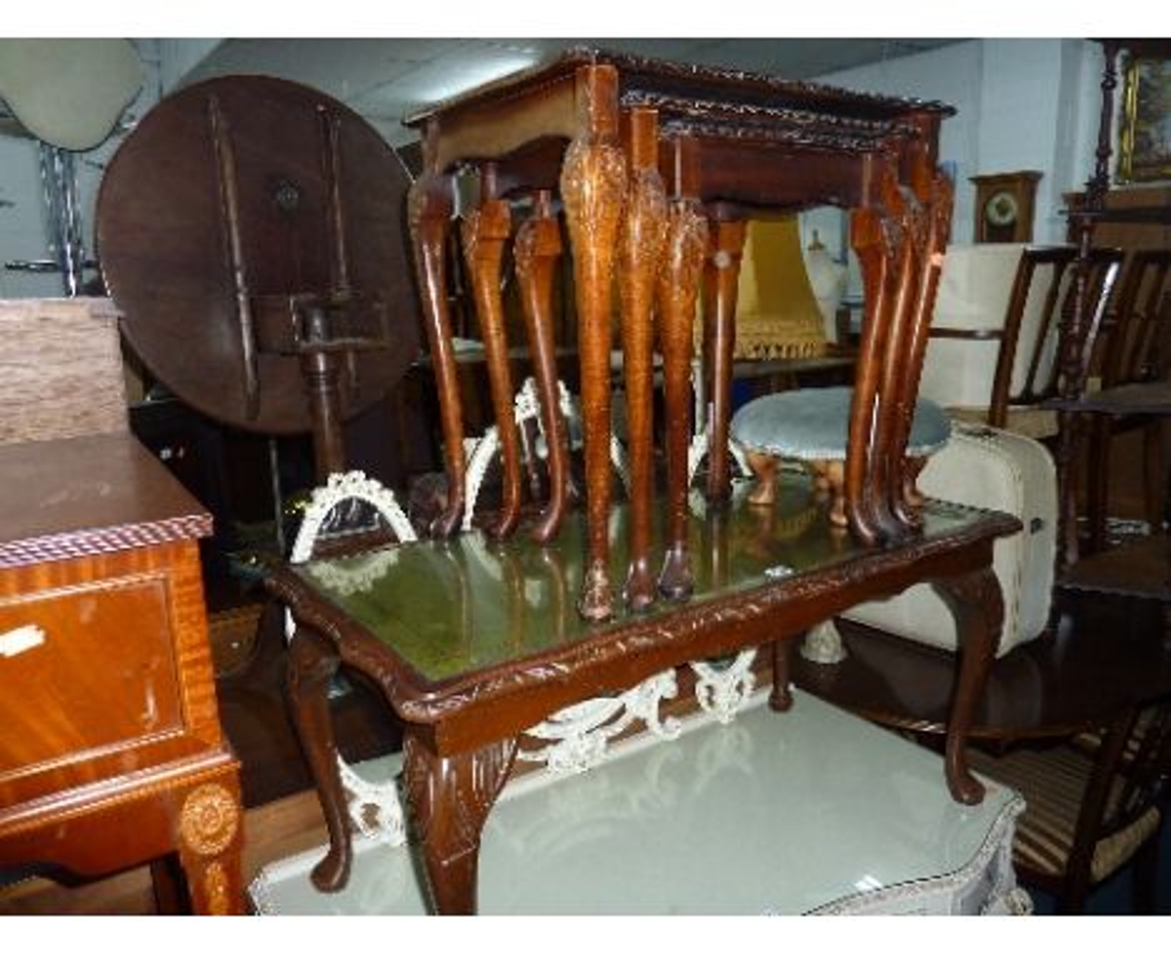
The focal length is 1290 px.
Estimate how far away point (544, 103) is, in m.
1.46
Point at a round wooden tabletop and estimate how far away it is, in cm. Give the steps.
Location: (253, 244)
Opposite edges: (221, 78), (291, 431)
Apparent size = sqrt((291 - 221)^2 + (431 - 78)^2) = 360 px
True size ≈ 65.9 cm
Depth = focal length * true size / apparent size = 1290 * 65.9 / 360 = 236.1 cm
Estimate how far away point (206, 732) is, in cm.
147.0
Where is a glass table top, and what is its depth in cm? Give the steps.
Location: (544, 581)
Opposite edges: (319, 596), (969, 511)
Apparent size = sqrt((969 - 319)^2 + (596 - 511)^2) = 656 px
True size ≈ 84.6 cm
Depth = focal length * true size / apparent size = 1290 * 84.6 / 656 = 166.4 cm
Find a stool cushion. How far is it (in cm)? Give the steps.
Location: (824, 424)
Opposite edges: (731, 421), (949, 429)
Apparent size = sqrt((949 - 731)^2 + (429 - 421)^2) = 218 px
True size ≈ 32.7 cm
Depth = focal length * true size / apparent size = 1290 * 32.7 / 218 = 193.5 cm
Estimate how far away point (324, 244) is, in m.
2.48
